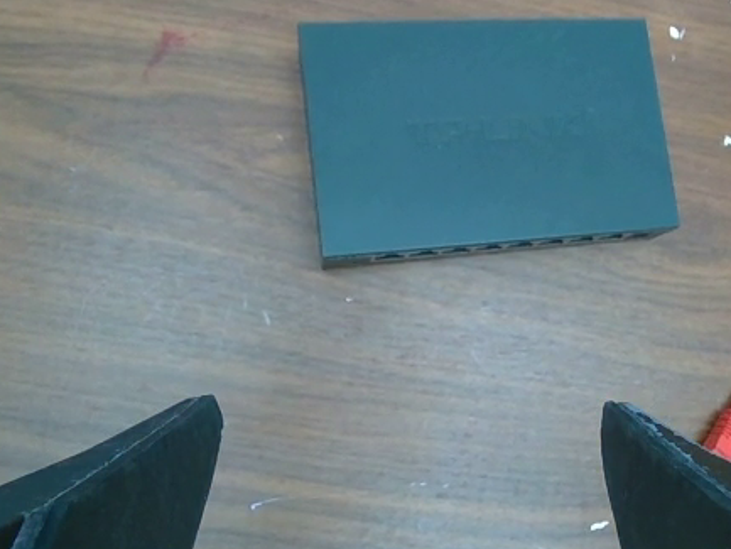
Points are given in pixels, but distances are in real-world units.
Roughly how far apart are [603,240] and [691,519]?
0.726 feet

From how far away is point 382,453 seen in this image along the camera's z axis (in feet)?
0.912

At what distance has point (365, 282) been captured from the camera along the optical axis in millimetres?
290

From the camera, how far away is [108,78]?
0.970 feet

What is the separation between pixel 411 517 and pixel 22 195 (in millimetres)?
207

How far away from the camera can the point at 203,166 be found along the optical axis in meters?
0.293

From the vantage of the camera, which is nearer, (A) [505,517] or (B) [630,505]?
(B) [630,505]

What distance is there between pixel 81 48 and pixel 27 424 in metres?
0.157

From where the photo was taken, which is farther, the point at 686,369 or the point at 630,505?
the point at 686,369

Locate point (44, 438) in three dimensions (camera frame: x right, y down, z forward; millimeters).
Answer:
(-125, 64, 269)

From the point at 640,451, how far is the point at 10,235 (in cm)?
25.9

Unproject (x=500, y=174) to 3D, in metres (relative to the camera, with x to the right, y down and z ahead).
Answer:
(0.057, -0.042, 0.277)

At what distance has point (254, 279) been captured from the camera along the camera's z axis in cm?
28.6

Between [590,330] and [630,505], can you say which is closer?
[630,505]

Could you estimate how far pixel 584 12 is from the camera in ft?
1.054

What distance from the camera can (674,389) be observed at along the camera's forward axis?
11.53 inches

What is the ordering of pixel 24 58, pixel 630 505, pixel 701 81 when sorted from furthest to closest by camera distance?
1. pixel 701 81
2. pixel 24 58
3. pixel 630 505

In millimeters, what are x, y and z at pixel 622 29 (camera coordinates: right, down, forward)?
(117, -112, 293)

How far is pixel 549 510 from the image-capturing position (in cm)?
27.9

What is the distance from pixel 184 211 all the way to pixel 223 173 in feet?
0.076

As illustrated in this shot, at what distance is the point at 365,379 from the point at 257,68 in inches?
5.70

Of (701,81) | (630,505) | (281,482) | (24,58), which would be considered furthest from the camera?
(701,81)

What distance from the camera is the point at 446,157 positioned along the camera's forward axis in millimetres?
276
